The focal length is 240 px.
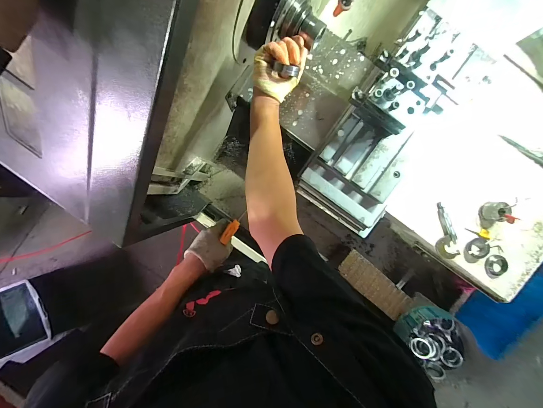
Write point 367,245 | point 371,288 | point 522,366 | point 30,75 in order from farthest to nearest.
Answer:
point 522,366 > point 367,245 > point 371,288 > point 30,75

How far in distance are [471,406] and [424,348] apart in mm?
1323

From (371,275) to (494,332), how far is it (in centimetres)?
105.0

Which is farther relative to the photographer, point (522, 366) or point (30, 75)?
point (522, 366)

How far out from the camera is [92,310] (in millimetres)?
1420

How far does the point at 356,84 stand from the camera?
2.058 feet

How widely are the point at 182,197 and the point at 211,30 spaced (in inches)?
16.93

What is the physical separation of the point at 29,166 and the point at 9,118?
6.1 cm

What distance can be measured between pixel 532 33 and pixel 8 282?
8.236 ft

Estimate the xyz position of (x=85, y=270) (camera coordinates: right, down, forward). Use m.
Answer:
(-1.096, 0.392, 1.445)

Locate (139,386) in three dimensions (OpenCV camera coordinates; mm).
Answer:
(-129, 179, 239)

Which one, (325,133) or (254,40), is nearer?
(254,40)

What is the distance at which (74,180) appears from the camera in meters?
0.301

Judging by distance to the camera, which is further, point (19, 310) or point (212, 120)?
point (19, 310)

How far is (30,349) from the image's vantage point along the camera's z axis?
132.7cm

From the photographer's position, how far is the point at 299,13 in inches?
17.37

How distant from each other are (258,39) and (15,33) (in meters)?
0.407

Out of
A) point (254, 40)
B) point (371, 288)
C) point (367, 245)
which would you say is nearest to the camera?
point (254, 40)

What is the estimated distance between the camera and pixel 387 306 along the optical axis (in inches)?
28.22

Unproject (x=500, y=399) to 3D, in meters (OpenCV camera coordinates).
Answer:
(1.226, 1.044, 1.310)

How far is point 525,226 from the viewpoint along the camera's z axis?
620mm

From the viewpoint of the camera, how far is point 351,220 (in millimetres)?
575

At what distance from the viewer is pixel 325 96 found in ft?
2.036
